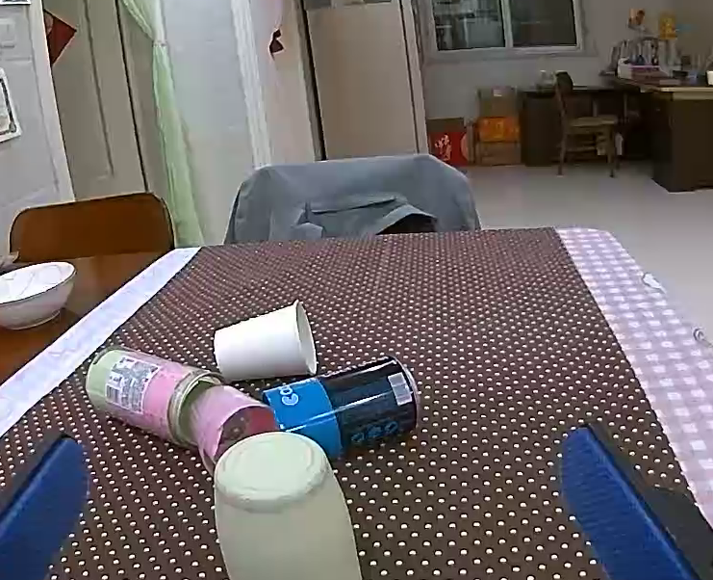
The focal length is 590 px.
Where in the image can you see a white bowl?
(24, 294)

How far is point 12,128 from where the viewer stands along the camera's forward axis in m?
1.419

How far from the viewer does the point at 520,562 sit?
33.1 cm

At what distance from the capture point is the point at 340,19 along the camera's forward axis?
12.173 ft

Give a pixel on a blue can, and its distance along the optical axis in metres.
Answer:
[344, 407], 0.425 metres

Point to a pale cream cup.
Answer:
[287,541]

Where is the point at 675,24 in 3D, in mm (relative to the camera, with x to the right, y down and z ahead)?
(2777, -2228, 4213)

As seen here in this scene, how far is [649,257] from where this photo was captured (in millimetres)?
2619

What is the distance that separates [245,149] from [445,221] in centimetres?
162.1

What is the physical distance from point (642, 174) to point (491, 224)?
1.619 metres

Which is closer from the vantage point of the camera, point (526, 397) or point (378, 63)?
point (526, 397)

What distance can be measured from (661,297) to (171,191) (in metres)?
2.295

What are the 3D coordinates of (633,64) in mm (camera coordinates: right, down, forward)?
(2399, -1898, 4450)

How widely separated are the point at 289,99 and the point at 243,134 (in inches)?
30.04

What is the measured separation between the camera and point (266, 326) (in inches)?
21.76

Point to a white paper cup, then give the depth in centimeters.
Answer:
[267, 341], 54.6 centimeters

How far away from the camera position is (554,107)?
4.435 metres

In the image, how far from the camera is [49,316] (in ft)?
2.533

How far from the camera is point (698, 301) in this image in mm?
2134

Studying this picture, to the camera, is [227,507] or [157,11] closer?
[227,507]
